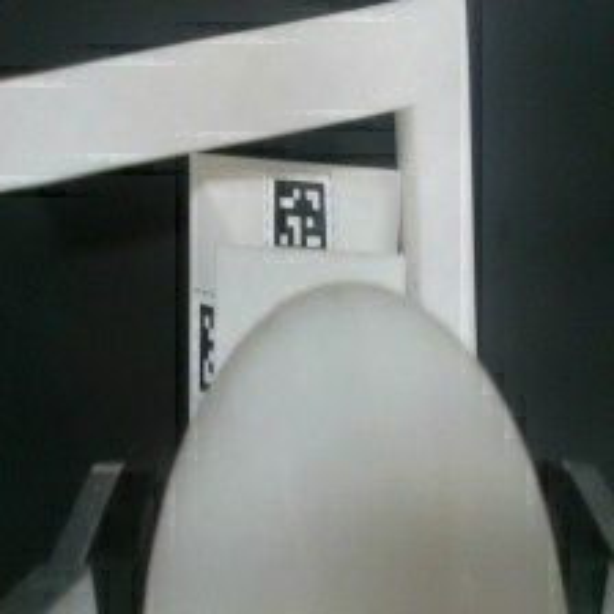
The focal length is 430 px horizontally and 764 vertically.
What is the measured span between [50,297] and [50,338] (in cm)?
1.0

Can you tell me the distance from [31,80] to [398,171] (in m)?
0.136

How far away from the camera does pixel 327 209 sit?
16.8 centimetres

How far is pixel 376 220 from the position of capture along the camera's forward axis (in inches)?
6.67

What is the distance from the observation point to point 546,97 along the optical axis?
0.187 metres

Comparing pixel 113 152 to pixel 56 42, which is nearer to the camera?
pixel 113 152

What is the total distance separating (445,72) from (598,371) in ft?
0.372

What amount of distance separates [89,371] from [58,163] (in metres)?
0.058

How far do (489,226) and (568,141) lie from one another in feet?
0.129

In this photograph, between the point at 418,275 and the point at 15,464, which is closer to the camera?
the point at 418,275

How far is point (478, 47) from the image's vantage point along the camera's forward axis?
0.184 meters

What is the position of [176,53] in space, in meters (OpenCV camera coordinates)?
(-0.048, -0.050, 0.155)

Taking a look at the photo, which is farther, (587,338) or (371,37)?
(587,338)

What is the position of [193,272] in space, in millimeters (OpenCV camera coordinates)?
(-47, -7, 173)

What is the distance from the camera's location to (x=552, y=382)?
19.8 cm

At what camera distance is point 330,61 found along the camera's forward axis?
0.155 metres

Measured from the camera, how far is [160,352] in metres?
0.193

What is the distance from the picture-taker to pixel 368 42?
6.09 inches

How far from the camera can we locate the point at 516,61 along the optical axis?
185mm

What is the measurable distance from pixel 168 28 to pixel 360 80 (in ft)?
0.276

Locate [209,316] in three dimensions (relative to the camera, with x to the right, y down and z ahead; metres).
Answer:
(-0.040, 0.003, 0.171)
